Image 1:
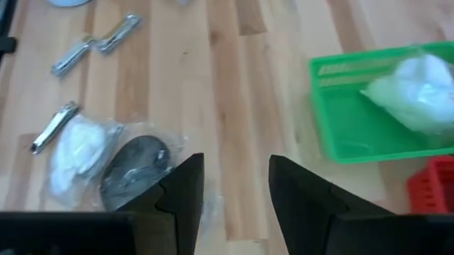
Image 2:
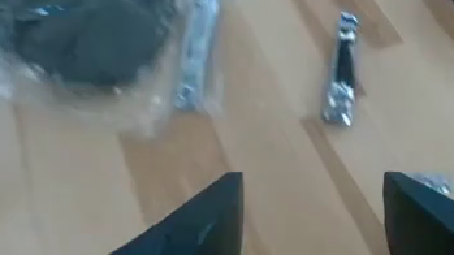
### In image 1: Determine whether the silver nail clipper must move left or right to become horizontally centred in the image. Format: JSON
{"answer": "right"}

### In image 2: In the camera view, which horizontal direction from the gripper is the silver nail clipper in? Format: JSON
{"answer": "right"}

